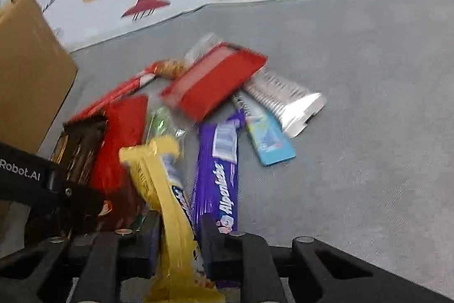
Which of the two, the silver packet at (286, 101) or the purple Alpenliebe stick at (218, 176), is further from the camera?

I'd go with the silver packet.

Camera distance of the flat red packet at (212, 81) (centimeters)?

23.9 cm from the camera.

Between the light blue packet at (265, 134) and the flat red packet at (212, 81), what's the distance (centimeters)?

6.3 cm or so.

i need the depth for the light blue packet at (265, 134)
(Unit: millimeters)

About 208 mm from the camera.

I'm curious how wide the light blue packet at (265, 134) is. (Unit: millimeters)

Around 23 mm, I'd say.

